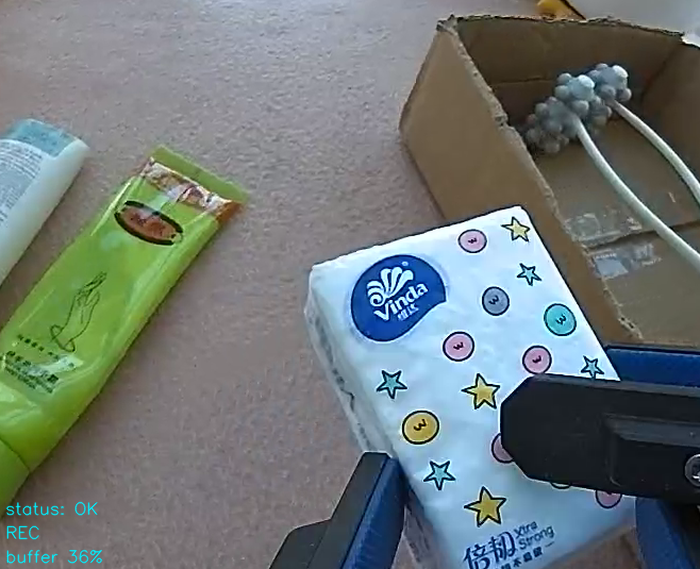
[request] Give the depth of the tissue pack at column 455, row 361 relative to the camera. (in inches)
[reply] about 5 inches
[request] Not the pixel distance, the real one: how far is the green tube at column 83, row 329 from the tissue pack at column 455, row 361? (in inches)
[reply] about 5 inches
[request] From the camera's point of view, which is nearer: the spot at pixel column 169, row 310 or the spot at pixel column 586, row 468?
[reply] the spot at pixel column 586, row 468
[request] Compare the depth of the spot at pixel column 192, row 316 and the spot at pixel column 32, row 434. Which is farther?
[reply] the spot at pixel column 192, row 316
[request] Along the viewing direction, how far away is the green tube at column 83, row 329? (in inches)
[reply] about 8 inches
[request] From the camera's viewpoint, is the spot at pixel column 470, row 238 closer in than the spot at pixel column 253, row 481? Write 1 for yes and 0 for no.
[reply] 1
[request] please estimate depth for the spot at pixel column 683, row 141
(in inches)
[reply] about 13 inches
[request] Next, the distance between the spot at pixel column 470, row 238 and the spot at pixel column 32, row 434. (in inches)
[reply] about 5 inches
